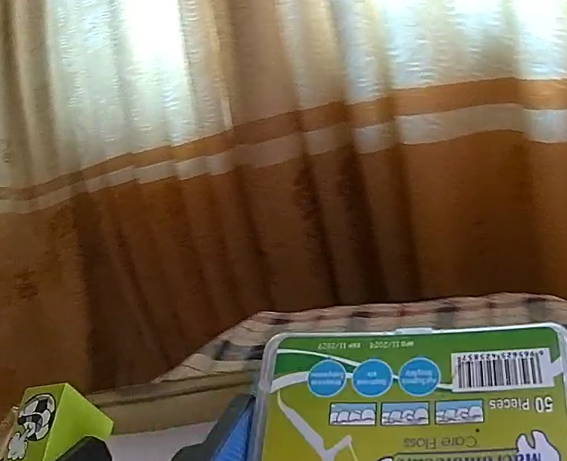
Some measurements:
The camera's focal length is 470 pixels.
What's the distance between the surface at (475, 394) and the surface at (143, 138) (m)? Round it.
My estimate is 0.94 m.
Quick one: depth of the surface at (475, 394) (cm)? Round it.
Estimated at 9 cm.
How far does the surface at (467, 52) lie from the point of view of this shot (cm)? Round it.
I'd estimate 50 cm.
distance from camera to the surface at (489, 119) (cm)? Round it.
That's 50 cm.
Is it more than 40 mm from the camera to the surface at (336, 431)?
yes
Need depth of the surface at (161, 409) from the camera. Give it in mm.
Maybe 334 mm.
